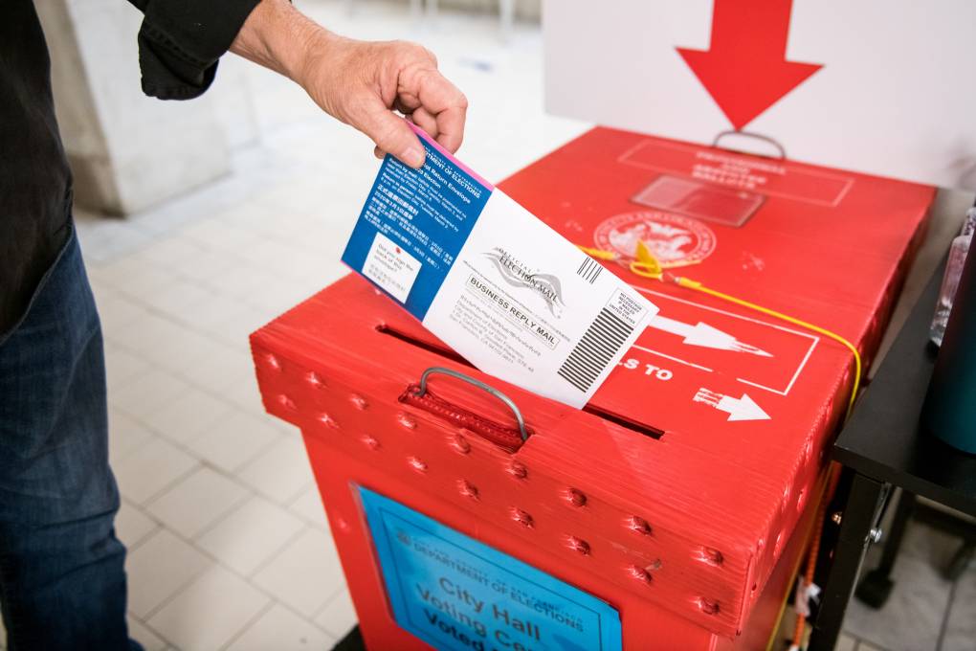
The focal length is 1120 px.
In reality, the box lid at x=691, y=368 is 44.3cm wide.
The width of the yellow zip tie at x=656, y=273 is 0.4cm.
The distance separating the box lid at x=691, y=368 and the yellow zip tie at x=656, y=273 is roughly 14.0cm.
